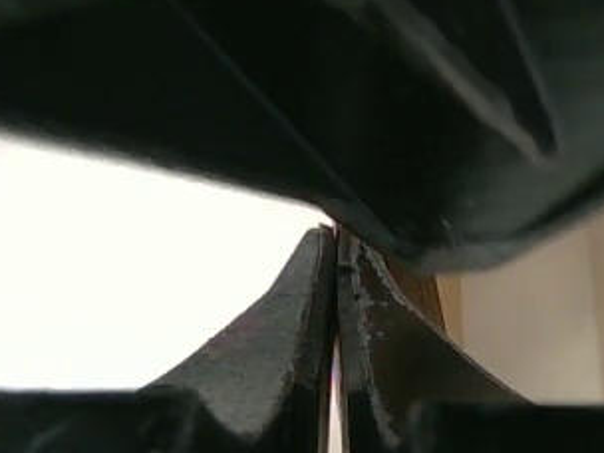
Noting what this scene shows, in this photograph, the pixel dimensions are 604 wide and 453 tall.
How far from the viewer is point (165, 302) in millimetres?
267

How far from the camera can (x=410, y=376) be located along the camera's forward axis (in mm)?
82

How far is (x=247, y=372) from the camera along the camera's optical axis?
0.084 metres

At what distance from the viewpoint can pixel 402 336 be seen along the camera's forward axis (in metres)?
0.094

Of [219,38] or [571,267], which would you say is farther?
[571,267]

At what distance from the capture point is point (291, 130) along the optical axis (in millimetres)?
69

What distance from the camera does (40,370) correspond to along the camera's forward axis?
0.271 meters

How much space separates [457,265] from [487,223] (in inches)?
0.46

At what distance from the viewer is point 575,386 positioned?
9.75 inches

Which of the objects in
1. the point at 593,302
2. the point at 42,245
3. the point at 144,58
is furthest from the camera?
the point at 42,245

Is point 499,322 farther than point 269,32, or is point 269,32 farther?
point 499,322

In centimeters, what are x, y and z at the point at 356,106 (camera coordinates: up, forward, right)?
(1.0, 6.6, 0.5)

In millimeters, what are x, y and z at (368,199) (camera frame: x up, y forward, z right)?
(3, 79, 7)

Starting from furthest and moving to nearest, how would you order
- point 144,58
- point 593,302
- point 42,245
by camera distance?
1. point 42,245
2. point 593,302
3. point 144,58

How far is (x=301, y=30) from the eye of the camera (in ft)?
0.193

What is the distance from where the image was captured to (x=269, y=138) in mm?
67

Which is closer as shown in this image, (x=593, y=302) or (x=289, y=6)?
(x=289, y=6)

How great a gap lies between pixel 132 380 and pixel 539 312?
0.442 ft

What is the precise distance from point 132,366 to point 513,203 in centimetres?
21.0

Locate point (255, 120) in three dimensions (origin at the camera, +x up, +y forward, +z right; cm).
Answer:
(0.9, 6.5, -0.4)

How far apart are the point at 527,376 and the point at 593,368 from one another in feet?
0.069

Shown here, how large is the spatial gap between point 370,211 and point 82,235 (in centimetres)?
20.6

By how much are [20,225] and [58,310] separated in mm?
32
